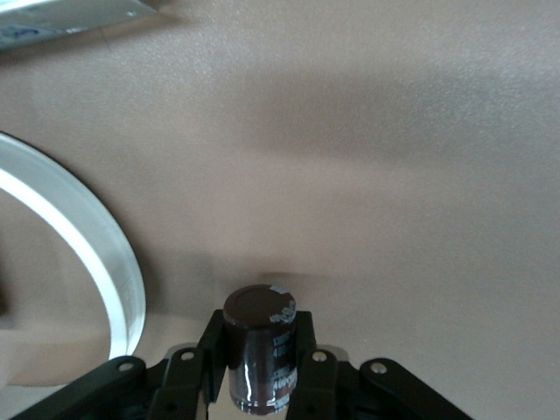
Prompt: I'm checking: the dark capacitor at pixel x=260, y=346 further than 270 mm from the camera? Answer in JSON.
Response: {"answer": false}

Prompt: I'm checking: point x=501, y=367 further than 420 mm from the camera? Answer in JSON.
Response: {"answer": false}

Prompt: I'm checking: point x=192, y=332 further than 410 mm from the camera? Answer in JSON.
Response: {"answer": false}

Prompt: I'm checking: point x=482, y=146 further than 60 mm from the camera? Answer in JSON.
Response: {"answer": true}

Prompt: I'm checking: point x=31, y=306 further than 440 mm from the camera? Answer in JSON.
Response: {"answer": false}

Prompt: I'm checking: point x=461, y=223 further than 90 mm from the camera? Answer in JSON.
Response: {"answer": true}

